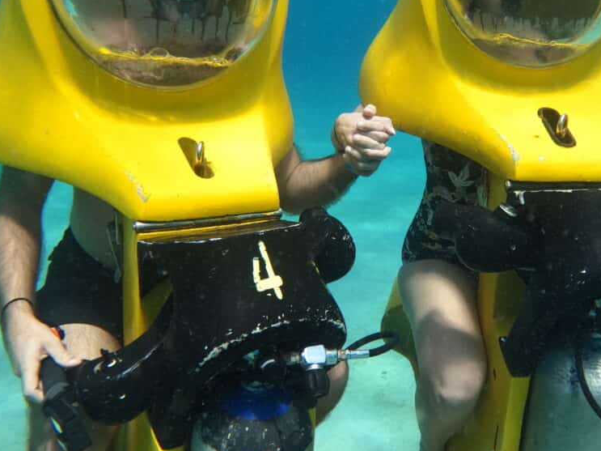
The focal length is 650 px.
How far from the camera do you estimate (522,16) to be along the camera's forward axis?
6.53 ft

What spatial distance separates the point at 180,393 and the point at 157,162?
553 mm

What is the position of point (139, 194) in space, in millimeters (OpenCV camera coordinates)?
(-351, -71, 1527)

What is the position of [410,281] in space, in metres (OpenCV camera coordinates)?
(0.38, 0.19, 2.17)

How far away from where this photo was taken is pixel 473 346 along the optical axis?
193 centimetres

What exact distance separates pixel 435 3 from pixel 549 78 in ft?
1.36

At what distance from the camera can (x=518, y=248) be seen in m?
1.52

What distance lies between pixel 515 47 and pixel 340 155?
0.63m

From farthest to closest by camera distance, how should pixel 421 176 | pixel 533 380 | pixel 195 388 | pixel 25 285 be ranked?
1. pixel 421 176
2. pixel 25 285
3. pixel 533 380
4. pixel 195 388

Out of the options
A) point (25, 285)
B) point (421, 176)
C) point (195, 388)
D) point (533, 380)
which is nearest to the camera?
point (195, 388)

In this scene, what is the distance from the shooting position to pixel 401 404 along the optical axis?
11.3ft

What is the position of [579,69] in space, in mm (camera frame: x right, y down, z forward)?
(865, -485, 1880)

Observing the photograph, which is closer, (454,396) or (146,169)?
(146,169)

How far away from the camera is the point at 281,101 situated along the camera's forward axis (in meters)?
2.02

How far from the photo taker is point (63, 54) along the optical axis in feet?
5.56

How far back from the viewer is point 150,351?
1.40 metres

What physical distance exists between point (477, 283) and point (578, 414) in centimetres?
63

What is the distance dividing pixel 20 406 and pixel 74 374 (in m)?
2.41

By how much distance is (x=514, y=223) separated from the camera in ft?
5.09

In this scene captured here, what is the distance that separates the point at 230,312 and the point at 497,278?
35.7 inches

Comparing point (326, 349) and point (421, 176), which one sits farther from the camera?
point (421, 176)

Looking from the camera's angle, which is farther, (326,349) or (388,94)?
(388,94)

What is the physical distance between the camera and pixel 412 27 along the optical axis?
1.96 m
